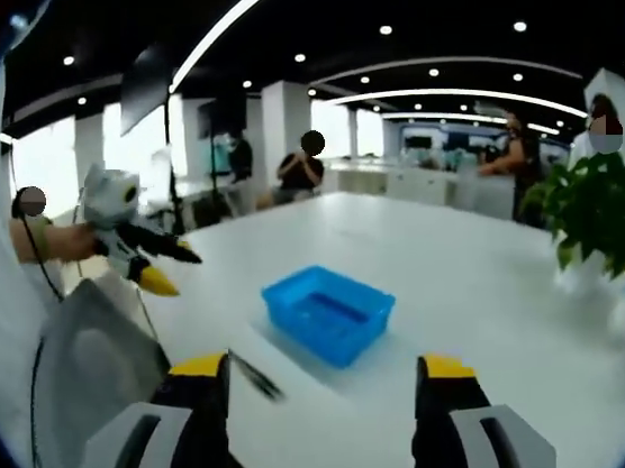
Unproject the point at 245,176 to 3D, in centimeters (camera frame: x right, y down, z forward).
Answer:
(-73.6, -63.1, 249.7)

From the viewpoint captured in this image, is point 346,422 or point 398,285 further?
point 398,285

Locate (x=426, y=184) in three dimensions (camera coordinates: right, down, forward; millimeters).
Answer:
(1328, -588, 2519)

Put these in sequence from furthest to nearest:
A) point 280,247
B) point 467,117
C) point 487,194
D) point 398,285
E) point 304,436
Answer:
point 467,117, point 487,194, point 280,247, point 398,285, point 304,436

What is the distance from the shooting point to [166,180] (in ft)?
2.58

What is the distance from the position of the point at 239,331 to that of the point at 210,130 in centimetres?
193.8

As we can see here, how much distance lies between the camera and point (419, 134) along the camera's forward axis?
494.5 cm

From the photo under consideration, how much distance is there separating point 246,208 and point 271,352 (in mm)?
2378

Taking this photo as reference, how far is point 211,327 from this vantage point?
0.35 meters

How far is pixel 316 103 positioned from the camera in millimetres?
4837

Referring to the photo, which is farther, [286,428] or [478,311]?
[478,311]

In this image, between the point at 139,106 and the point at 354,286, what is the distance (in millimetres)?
1047

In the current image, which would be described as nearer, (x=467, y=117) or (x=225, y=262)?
(x=225, y=262)

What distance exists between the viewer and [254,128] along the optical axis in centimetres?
438.4

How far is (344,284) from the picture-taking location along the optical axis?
379mm

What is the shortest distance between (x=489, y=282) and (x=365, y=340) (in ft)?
1.11

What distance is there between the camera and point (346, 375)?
0.25 metres

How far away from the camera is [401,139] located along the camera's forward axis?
528.8cm

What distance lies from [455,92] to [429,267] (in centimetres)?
484.6

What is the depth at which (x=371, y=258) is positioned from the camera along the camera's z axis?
0.56 m

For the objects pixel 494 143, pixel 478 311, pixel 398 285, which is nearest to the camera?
pixel 478 311

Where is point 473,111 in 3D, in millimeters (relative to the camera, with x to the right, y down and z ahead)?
(3708, -2904, 4059)

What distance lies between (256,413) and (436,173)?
9.406ft
